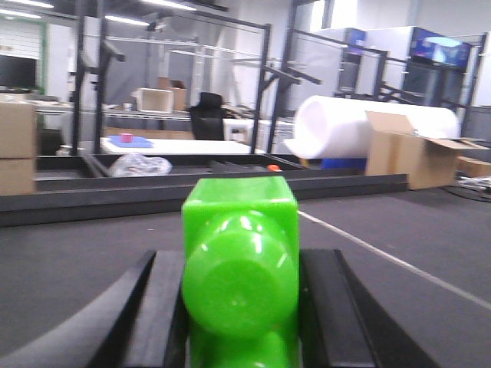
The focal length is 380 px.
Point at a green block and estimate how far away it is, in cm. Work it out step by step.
Location: (239, 221)
Edge pixels: (182, 276), (299, 270)
Span in pixels = √((299 − 182)² + (276 − 270)²) = 117 px
True span ≈ 3.1 cm
Depth = focal length × true span ÷ span in pixels = 380 × 3.1 ÷ 117 = 10.1 cm
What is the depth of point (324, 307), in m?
0.092
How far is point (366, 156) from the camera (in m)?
1.946
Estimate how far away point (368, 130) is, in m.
1.814
